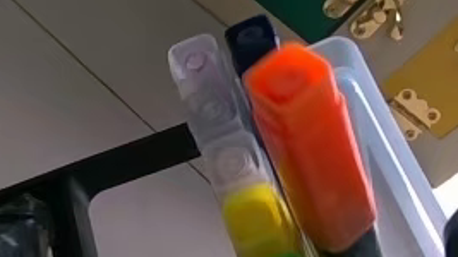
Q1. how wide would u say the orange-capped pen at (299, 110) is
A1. Close to 1.2 cm.

